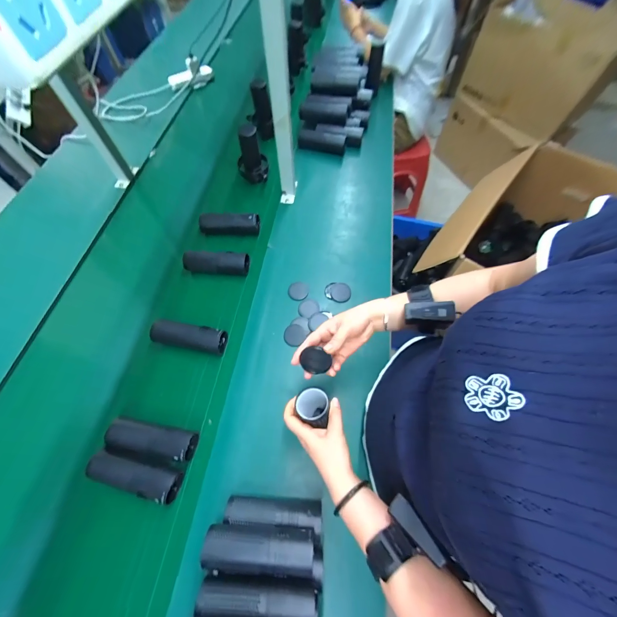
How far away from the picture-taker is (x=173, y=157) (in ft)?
3.846

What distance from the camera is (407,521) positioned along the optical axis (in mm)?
313

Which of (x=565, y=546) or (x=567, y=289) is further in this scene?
(x=567, y=289)

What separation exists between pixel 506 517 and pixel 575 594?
0.121 feet

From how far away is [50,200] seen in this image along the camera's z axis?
1011 mm

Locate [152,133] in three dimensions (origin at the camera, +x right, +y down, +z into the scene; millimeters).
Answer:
(-615, -692, 1098)

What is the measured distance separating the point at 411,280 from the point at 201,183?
3.318 ft

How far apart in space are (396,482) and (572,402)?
23.3 cm

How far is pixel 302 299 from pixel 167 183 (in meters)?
0.930

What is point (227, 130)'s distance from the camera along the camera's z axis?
110.1cm

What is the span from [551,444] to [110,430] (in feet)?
2.148

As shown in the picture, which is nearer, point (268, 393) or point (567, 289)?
point (567, 289)

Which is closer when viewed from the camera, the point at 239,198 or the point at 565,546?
the point at 565,546

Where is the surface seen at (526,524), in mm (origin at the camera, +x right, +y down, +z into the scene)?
(128, 127, 164)

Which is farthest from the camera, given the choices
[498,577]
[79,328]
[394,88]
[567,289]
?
[79,328]

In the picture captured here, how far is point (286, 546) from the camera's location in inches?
16.40

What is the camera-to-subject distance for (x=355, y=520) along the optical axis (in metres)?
0.343

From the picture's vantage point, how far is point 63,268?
3.581 ft

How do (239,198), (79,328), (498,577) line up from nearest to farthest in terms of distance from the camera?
(498,577) → (239,198) → (79,328)

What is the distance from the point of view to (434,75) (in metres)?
1.327

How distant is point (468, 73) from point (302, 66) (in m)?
1.318

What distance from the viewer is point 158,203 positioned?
4.043ft

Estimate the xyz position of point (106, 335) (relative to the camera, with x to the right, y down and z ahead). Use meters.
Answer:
(-1.134, 0.149, 1.558)
